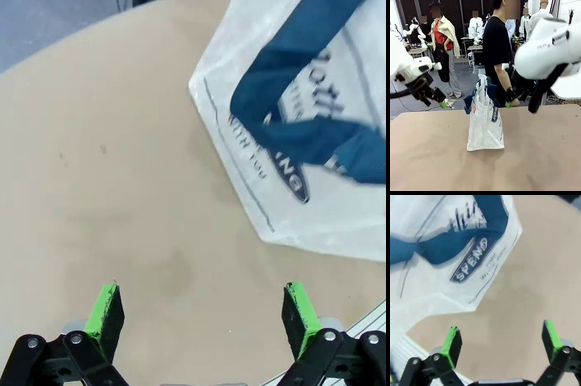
**Question:** Can you tell if the spot at column 106, row 294 is closer to the camera than the spot at column 61, row 240?
(a) Yes (b) No
**Answer:** a

**Question:** is the spot at column 331, row 359 further away than 20 centimeters from cam
(a) Yes (b) No
**Answer:** b

**Question:** How far from the camera would you say the spot at column 208, row 301 is?
(a) 82.5 centimeters (b) 180.9 centimeters (c) 37.6 centimeters (d) 397.0 centimeters
**Answer:** c

**Question:** How far apart, point to point, are the spot at column 208, row 301 and the spot at column 76, row 143?
(a) 27.4 centimeters (b) 5.7 centimeters (c) 9.7 centimeters (d) 16.3 centimeters
**Answer:** a

**Question:** What depth would a depth sensor at the camera report for the spot at column 311, row 357?
(a) 3.9 centimeters (b) 1.9 centimeters (c) 16.2 centimeters (d) 7.9 centimeters
**Answer:** d

